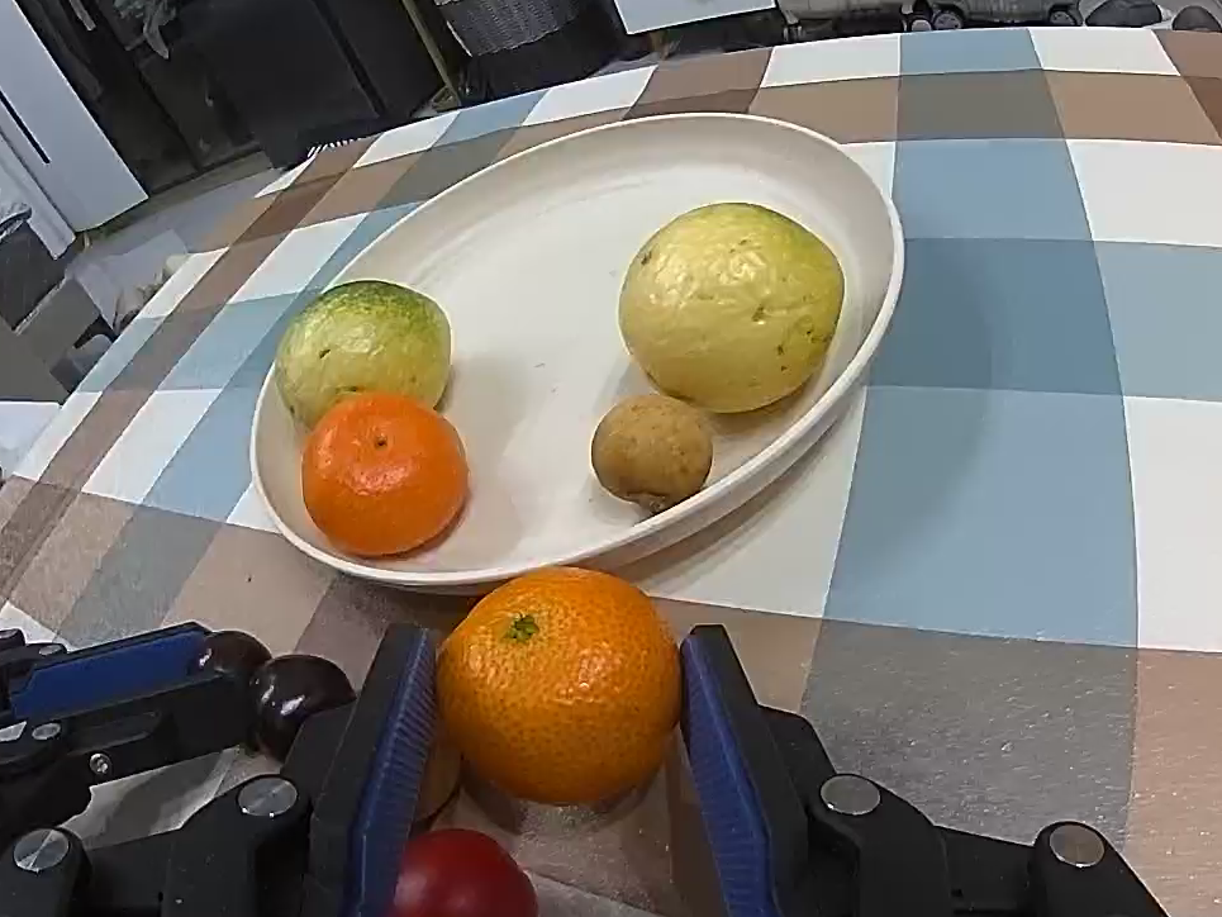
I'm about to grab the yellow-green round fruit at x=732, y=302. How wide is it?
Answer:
About 4.6 centimetres, judging by the image.
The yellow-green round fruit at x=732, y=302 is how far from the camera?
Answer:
Depth: 15.1 centimetres.
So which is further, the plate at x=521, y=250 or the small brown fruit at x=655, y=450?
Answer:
The plate.
